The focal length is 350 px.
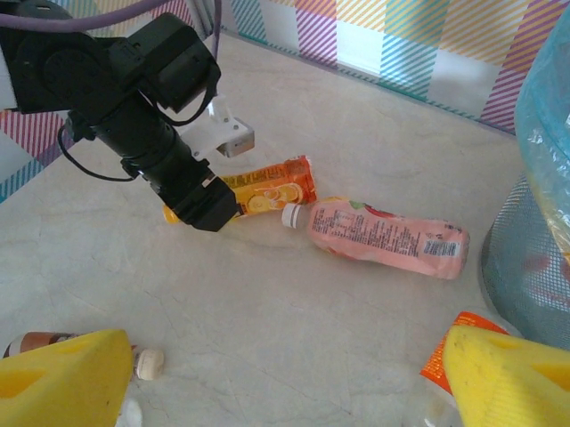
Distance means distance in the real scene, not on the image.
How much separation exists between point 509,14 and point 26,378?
538 millimetres

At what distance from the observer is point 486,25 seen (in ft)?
1.419

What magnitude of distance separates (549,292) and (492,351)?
0.255 metres

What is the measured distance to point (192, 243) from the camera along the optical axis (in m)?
0.485

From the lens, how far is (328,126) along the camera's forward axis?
556 millimetres

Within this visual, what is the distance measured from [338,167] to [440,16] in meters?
0.239

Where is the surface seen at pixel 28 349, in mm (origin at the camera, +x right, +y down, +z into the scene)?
(-272, 145, 374)

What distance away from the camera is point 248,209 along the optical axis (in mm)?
459

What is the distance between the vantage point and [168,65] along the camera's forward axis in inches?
11.58

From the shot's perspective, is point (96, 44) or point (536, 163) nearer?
point (536, 163)

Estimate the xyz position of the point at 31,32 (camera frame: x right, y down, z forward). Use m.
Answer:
(-0.161, -0.118, 0.225)

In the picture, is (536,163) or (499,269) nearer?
(536,163)

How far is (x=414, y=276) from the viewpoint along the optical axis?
41.1 centimetres

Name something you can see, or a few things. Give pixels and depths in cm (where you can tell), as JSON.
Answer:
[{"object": "pink bottle", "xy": [384, 236], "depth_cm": 38.2}, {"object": "orange wrap", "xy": [438, 360]}, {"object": "fine mesh wall", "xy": [525, 267]}]

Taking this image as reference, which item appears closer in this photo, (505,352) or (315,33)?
(505,352)

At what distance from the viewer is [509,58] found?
0.442 metres

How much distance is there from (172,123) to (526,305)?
363mm

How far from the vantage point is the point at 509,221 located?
31.5 cm
